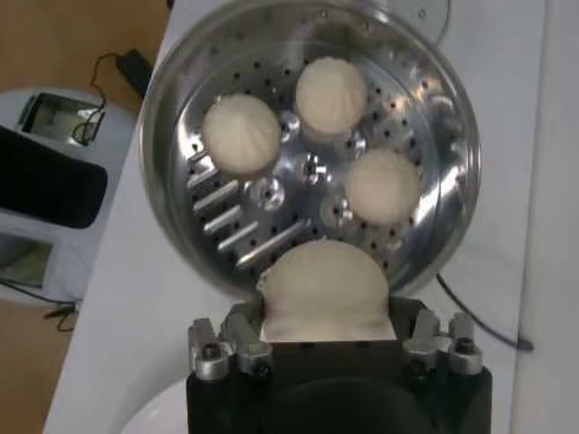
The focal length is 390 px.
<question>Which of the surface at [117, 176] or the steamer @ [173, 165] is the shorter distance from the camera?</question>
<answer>The steamer @ [173, 165].</answer>
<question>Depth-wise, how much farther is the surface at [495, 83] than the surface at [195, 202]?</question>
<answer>About 21 centimeters.</answer>
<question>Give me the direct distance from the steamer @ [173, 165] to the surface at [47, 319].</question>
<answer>About 108 centimeters.</answer>
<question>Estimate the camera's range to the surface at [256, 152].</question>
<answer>About 37 centimeters.</answer>
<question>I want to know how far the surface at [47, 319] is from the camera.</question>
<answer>About 121 centimeters.</answer>
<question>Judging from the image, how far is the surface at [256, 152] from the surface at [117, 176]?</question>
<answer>About 79 centimeters.</answer>
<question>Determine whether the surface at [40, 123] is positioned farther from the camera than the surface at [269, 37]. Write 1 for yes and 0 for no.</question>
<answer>1</answer>
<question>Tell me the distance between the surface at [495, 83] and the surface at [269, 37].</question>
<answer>About 41 centimeters.</answer>
